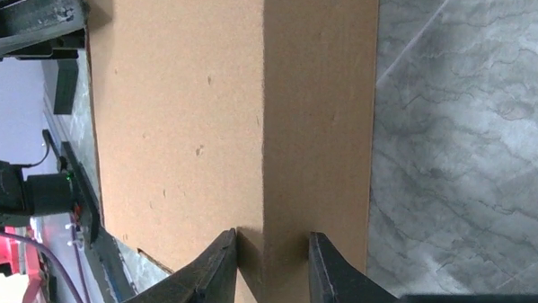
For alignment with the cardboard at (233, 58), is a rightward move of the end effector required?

No

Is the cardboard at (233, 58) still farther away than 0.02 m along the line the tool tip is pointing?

Yes

